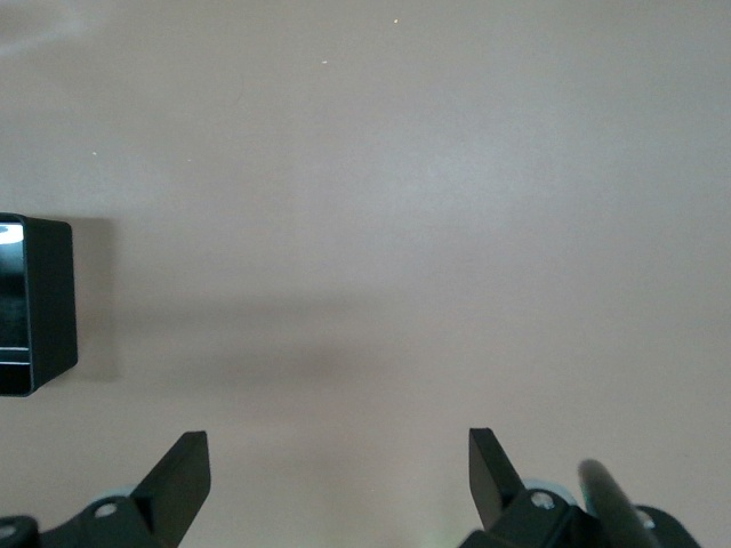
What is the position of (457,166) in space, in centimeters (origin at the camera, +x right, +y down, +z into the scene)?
(12.8, -15.8, 63.6)

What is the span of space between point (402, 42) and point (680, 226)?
18.86 inches

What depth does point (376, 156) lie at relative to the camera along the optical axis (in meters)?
0.64

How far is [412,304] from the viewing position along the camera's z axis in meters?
0.66

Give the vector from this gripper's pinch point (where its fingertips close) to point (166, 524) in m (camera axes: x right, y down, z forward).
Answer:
(-0.045, 0.009, -0.043)

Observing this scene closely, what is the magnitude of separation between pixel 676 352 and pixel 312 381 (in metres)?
0.55

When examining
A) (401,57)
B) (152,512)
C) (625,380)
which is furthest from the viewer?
(625,380)

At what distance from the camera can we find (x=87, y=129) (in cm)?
64.7

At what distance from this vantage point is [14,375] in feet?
2.00

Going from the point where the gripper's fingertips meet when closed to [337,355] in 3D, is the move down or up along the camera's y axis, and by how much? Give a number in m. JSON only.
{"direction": "down", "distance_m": 0.062}

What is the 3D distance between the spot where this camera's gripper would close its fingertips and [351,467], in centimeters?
58.2

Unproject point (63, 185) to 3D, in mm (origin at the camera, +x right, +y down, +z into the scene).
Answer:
(-458, -136, 657)

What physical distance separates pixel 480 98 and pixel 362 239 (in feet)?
0.85

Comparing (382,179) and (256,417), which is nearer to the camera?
(382,179)

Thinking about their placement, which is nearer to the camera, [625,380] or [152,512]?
[152,512]

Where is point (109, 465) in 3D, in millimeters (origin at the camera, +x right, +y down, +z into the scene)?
(-418, 305, 705)

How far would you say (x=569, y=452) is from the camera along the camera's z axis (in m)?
0.68

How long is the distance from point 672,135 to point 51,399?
3.334 feet

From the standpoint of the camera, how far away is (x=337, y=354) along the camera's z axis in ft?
2.21

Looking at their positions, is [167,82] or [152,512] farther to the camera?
[167,82]

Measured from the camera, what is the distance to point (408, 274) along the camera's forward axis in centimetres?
65.6

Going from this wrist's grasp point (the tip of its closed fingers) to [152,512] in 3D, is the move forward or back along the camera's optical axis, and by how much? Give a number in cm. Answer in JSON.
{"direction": "back", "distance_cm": 4.9}

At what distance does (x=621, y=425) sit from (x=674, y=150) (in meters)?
0.41

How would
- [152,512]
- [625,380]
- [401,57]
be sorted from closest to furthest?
1. [152,512]
2. [401,57]
3. [625,380]

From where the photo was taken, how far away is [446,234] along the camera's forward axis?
2.124ft

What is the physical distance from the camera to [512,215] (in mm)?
641

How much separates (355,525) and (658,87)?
2.612 feet
